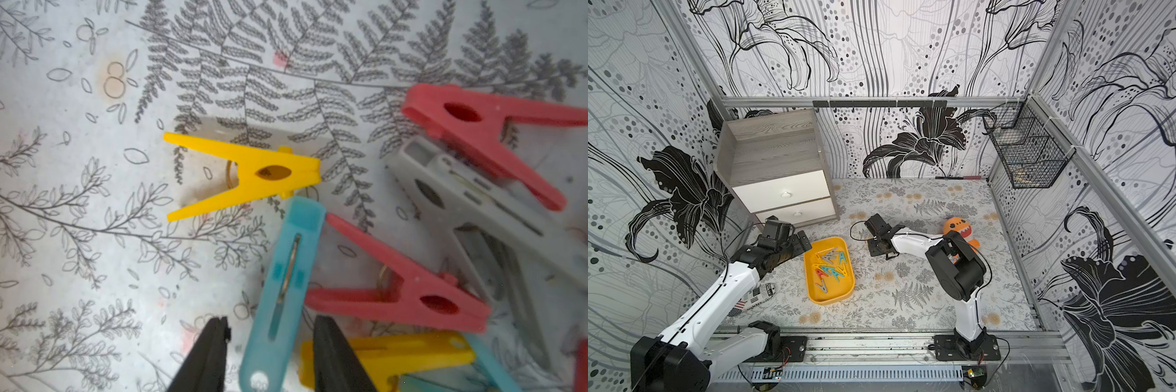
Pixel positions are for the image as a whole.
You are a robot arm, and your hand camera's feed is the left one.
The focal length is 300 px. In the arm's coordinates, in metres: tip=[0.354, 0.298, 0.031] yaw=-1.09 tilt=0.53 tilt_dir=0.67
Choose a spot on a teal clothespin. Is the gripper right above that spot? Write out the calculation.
Teal clothespin: at (285, 265)
Spot straight below the gripper: (271, 333)
Offset right in the image: about 0.005 m
Offset up in the image: about 0.020 m
Image right, in the arm's axes = (cos(yaw), sin(yaw)) = (cos(-1.09), sin(-1.09)) = (0.462, -0.887)
Image up, in the arm's axes = (-sin(yaw), cos(yaw)) = (0.887, 0.462)
Move = offset right * image right + offset up * image up = 0.005 * (0.462, -0.887) + 0.020 * (0.887, 0.462) = (0.020, 0.005) m
New position = tip + move = (0.354, 0.298) + (0.020, 0.005) = (0.374, 0.303) m
Distance to move = sqrt(0.020^2 + 0.005^2) = 0.021 m
Lined up (within 0.02 m)? 0.021 >= 0.02, so no
